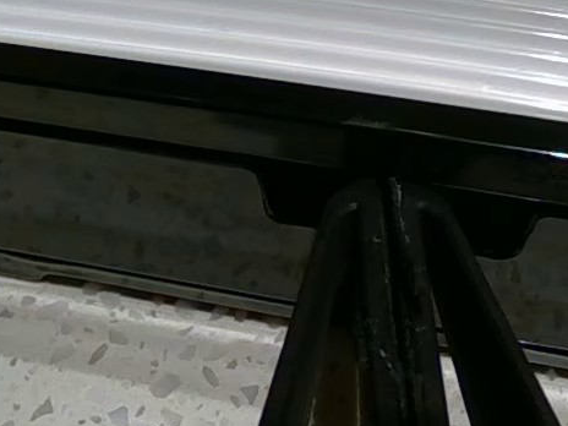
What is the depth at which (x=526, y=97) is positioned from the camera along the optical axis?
11.4 centimetres

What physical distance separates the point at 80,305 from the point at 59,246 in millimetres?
19

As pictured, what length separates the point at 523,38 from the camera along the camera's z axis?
0.121 m

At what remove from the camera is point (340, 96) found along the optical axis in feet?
0.381

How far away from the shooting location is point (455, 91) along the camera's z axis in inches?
4.54

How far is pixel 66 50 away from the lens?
0.411 ft

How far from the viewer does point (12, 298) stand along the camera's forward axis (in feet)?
0.580

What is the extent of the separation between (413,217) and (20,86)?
6.2cm

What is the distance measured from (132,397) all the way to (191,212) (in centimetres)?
4.6

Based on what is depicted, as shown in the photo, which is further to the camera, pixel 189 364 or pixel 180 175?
pixel 189 364

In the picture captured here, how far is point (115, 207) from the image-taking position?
0.470ft

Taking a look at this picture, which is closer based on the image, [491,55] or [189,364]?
[491,55]

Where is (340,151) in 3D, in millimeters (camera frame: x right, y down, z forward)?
(9, -9, 117)

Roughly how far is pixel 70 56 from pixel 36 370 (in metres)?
0.074

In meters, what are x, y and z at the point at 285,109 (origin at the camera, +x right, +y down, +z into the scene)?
(0.000, -0.015, 0.115)

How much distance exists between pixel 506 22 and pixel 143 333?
97 mm

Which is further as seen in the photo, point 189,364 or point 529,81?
point 189,364

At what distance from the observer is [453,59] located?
0.119m

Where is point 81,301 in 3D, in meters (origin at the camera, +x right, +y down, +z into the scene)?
(-0.044, 0.020, 0.175)

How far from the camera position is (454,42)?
122 mm

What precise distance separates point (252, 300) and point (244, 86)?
0.186 ft
